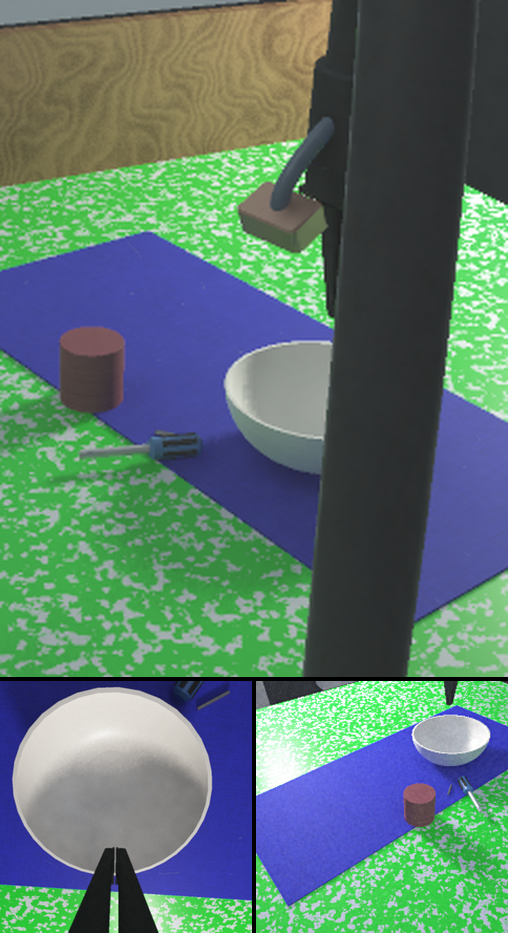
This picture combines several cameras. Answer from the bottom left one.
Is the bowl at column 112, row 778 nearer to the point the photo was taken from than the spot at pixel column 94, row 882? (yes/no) No
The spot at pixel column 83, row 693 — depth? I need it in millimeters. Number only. 131
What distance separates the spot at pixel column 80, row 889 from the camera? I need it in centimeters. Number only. 28.0
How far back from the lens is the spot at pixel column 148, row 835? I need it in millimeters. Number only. 217
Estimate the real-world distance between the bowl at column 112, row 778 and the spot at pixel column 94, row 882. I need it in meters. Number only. 0.144
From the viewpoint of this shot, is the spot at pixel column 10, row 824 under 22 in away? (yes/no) Yes
